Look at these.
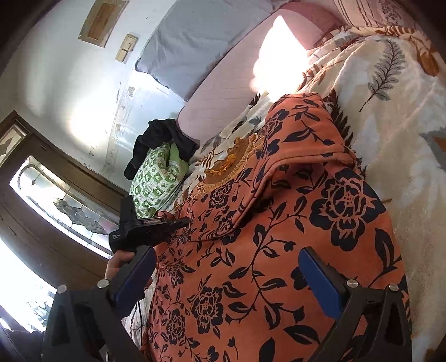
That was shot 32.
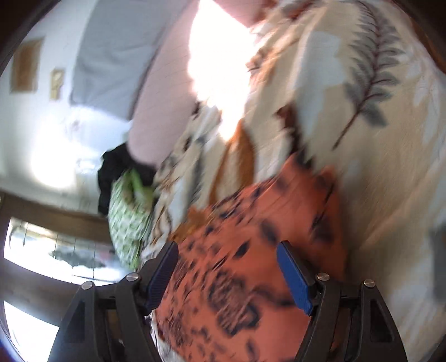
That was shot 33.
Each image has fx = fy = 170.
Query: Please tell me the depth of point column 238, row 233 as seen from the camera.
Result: That's 17.0 cm.
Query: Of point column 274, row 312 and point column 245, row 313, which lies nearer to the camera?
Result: Point column 274, row 312 is closest.
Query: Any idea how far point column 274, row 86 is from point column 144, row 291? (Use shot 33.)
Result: approx 23.2 cm
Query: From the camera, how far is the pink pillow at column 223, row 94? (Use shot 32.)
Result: Approximately 48.9 cm.
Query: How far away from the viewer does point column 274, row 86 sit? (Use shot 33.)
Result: 17.4 cm or so.
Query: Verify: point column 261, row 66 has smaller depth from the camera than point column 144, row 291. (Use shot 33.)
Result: No
